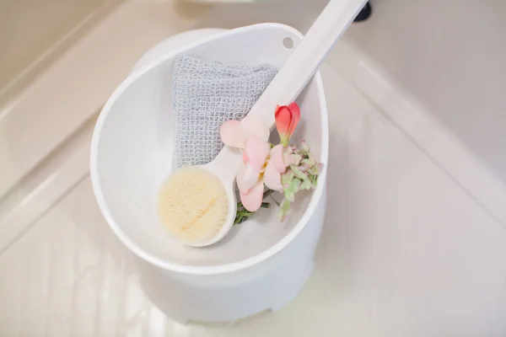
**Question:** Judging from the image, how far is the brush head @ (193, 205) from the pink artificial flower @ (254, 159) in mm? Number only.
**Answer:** 89

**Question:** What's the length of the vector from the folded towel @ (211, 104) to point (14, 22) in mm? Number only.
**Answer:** 376

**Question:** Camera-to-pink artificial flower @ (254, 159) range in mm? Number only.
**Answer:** 712

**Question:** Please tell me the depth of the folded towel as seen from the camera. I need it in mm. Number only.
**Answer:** 787

